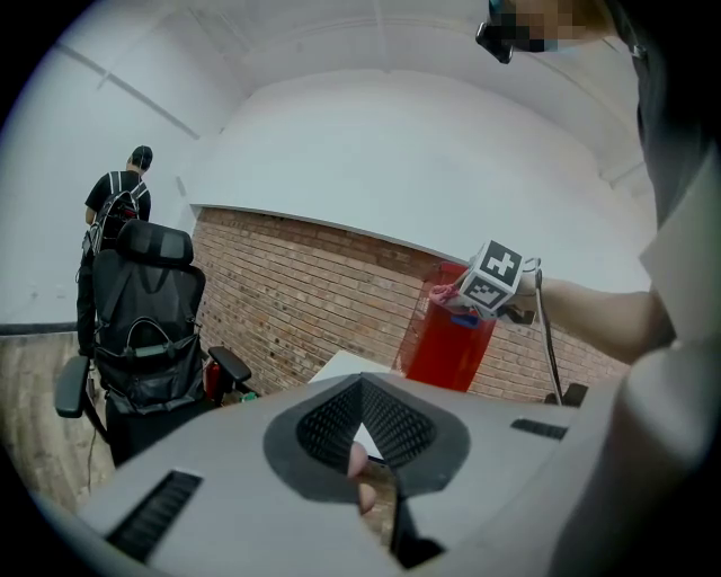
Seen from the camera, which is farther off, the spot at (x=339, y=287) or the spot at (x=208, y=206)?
the spot at (x=208, y=206)
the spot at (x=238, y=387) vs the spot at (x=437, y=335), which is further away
the spot at (x=238, y=387)
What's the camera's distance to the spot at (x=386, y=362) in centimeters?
95.1 cm
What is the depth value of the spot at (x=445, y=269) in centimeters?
40.3 cm
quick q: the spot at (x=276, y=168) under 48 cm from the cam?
no
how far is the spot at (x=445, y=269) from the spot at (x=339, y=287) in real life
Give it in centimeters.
70.9 cm
